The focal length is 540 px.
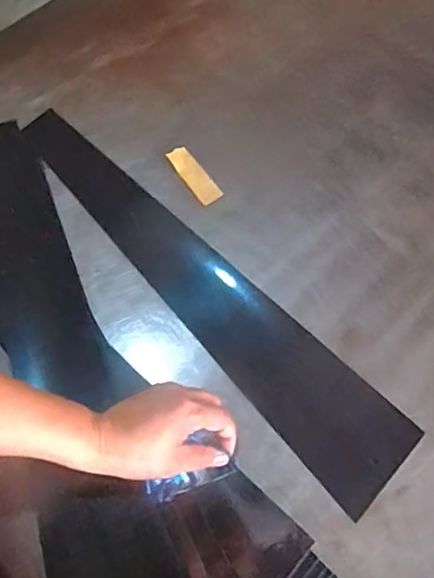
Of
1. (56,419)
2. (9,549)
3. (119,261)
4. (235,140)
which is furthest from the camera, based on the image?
(235,140)

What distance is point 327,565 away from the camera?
18.93 inches

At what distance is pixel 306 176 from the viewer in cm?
62.8

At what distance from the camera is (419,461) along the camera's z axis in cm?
52.0

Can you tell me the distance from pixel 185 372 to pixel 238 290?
0.338 feet

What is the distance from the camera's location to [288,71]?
68.5 cm

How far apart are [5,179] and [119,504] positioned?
1.230 ft

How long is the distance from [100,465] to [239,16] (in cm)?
60.4

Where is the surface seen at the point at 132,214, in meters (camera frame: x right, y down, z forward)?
(-0.096, -0.086, 0.605)

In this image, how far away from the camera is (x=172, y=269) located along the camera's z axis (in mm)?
584

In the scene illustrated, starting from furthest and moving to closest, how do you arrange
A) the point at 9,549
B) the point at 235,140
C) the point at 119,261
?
the point at 235,140 > the point at 119,261 > the point at 9,549

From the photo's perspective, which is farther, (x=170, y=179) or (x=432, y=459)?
(x=170, y=179)

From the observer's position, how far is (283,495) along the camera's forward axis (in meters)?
0.500

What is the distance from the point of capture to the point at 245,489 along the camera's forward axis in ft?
1.632

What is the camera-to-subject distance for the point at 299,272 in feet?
1.921

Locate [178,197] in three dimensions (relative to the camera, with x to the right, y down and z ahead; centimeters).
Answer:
(-4.4, -10.6, 61.5)

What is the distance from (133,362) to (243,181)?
24.2 centimetres

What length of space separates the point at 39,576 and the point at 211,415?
0.199 metres

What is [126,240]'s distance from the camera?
23.53 inches

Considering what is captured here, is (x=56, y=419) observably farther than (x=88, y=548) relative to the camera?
No

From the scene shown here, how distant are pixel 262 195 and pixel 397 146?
177 millimetres

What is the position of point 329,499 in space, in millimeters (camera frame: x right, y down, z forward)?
(99, 184, 507)
